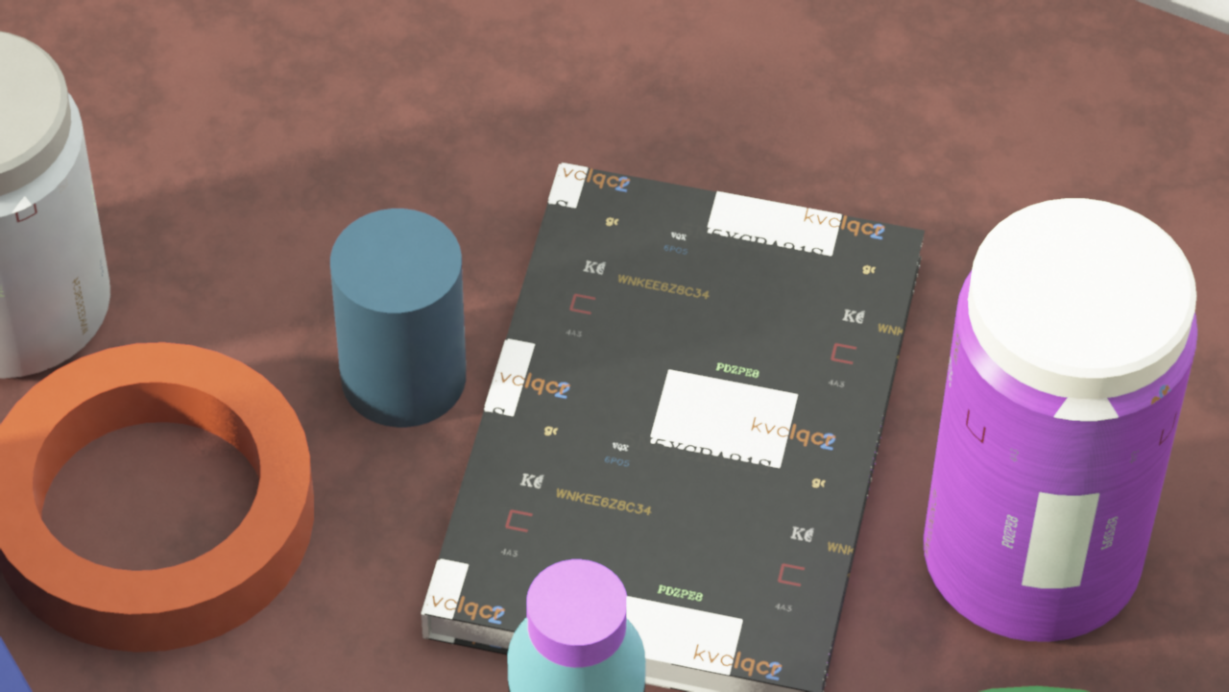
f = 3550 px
> I'd like the distance from the camera to the book near (685, 427). Use cm. Number only.
120.7
> How far is the jar near (1059, 418) from me, looking through this camera in cm? Number only.
106.8
> Report the depth value at the surface at (16, 682). Use cm. Number only.
106.3
> Give me the depth of the cylinder near (399, 317). Use cm. Number only.
117.4
